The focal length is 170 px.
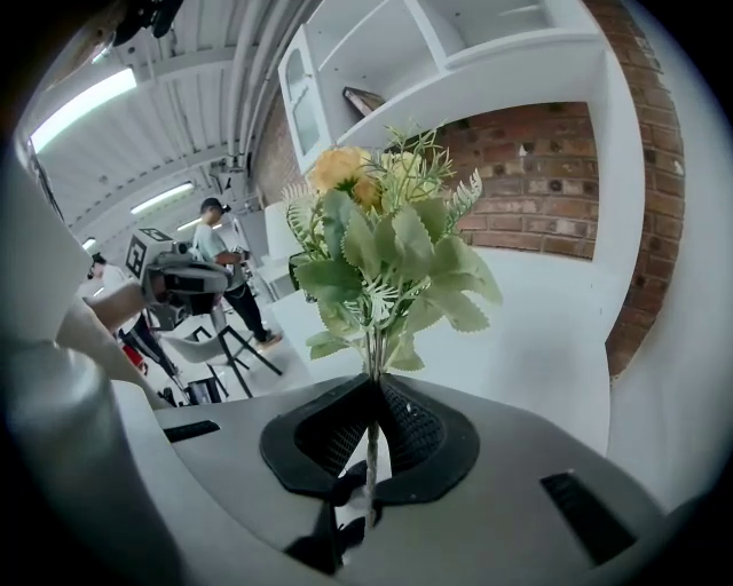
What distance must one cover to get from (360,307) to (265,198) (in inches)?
132.87

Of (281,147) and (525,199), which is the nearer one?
(525,199)

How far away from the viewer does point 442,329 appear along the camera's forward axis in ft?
1.171

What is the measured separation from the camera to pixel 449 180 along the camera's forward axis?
0.544m

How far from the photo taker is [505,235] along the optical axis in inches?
19.40

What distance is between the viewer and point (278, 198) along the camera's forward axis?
1959 millimetres

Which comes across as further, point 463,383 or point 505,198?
point 505,198

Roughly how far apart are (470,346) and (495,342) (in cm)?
5.1

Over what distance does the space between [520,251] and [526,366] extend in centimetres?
44.1

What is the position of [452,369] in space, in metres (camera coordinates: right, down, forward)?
(0.135, 0.131, 0.266)

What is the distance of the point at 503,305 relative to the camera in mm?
369

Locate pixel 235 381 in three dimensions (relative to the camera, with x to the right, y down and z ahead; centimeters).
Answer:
(-133.8, 86.6, 129.8)

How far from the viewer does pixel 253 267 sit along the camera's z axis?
7.226 feet

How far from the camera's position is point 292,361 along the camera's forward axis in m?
1.437

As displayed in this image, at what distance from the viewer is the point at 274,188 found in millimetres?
1935

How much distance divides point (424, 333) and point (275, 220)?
532 millimetres

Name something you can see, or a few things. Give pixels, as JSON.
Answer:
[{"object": "blooms", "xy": [379, 218]}]

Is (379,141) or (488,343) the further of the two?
(379,141)
